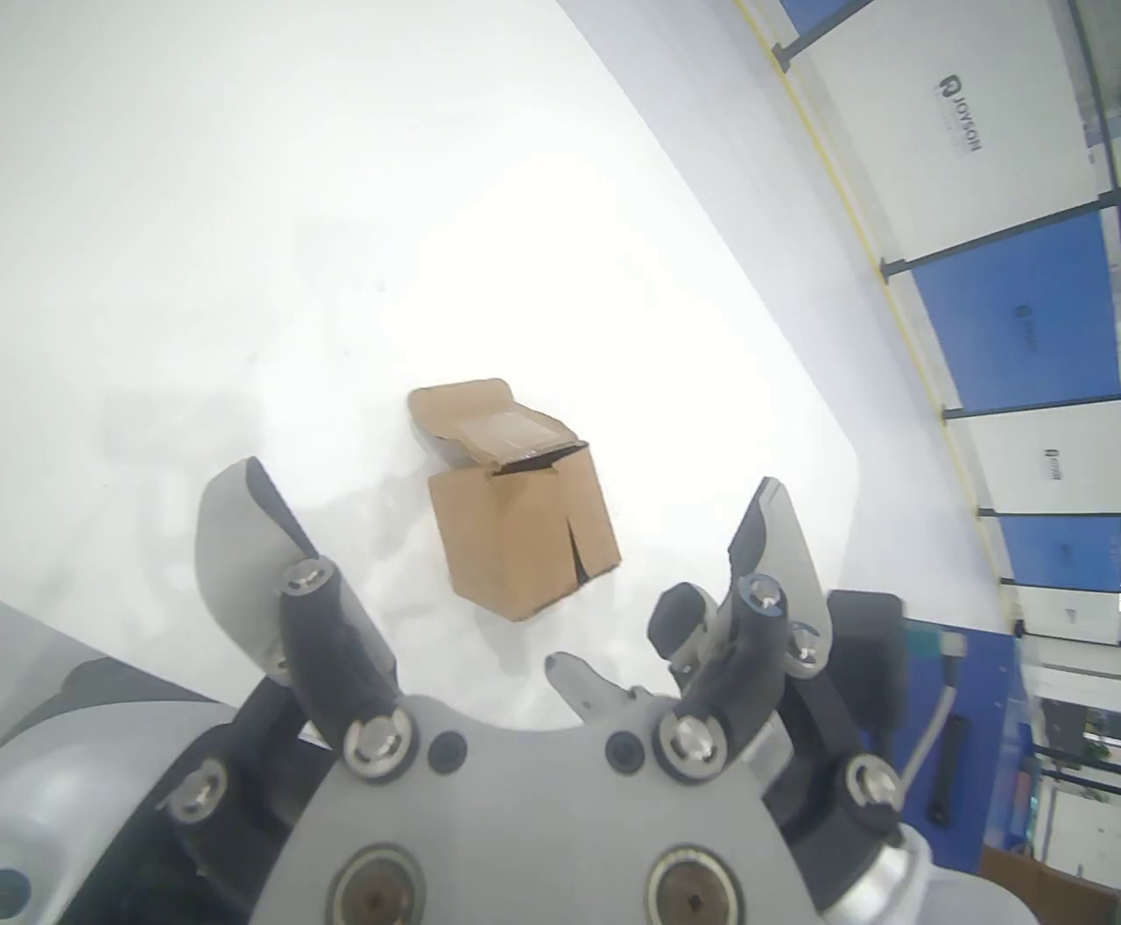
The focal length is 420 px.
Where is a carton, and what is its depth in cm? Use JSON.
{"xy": [521, 533], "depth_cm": 22.1}
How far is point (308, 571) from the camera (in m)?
0.084
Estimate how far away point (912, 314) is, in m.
2.630
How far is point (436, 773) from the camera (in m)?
0.056
